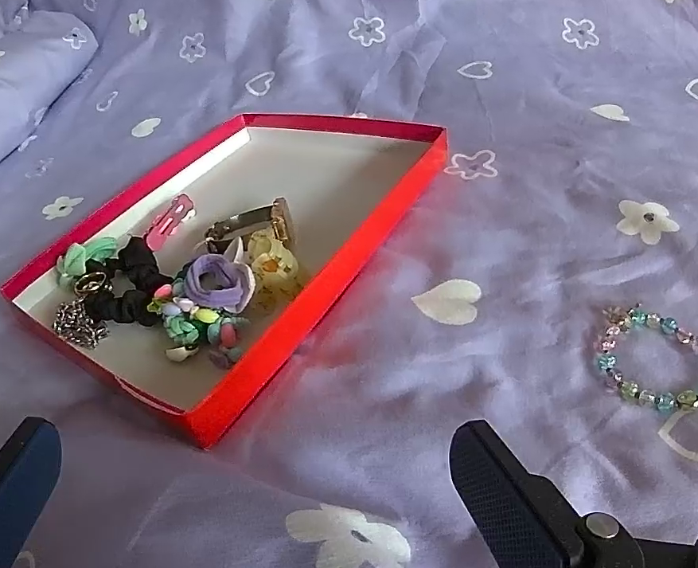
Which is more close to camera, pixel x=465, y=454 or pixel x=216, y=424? Pixel x=465, y=454
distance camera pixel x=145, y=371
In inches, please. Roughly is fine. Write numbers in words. Ten inches
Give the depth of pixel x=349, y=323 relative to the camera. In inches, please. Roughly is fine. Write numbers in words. Ten inches
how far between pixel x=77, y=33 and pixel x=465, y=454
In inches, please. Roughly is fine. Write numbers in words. Thirty-two inches
